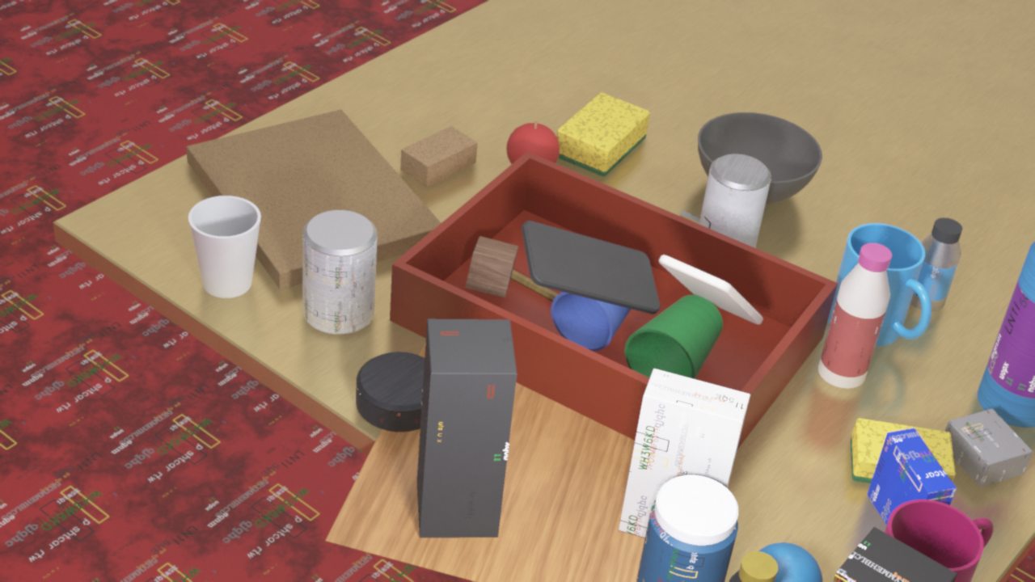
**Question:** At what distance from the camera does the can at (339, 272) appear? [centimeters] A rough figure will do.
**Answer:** around 156 centimetres

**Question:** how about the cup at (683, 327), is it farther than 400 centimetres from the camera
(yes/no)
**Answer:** no

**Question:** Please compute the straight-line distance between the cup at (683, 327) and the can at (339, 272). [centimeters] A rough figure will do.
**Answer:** around 34 centimetres

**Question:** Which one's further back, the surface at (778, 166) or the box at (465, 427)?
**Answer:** the surface at (778, 166)

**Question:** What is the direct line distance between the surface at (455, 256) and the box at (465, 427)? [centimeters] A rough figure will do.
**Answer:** around 40 centimetres

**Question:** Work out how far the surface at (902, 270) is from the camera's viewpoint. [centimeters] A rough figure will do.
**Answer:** around 162 centimetres

